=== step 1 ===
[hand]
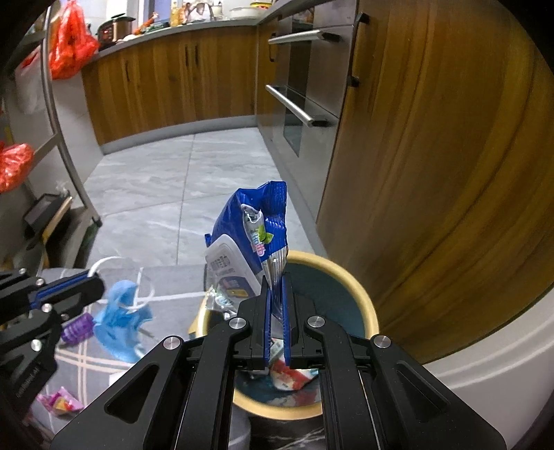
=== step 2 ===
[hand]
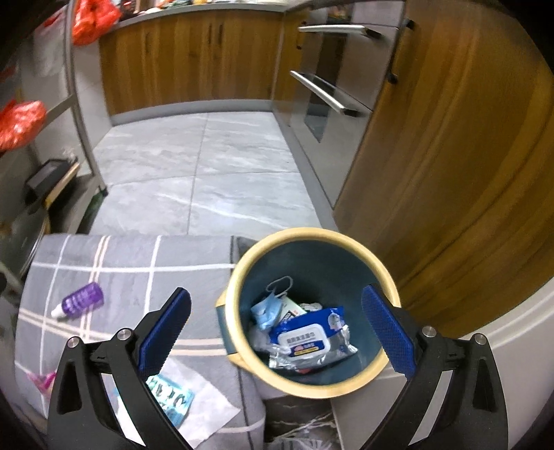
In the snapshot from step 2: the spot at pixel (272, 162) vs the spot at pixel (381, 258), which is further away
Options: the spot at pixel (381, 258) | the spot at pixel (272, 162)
the spot at pixel (272, 162)
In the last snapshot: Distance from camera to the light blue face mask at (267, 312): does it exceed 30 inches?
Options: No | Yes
No
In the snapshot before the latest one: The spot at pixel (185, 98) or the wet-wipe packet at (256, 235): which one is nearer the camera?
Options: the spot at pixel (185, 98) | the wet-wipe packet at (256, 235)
the wet-wipe packet at (256, 235)
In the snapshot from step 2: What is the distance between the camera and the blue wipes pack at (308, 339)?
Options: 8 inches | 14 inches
14 inches
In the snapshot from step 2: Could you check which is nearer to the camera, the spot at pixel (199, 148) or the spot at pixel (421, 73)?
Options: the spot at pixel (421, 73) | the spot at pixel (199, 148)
the spot at pixel (421, 73)
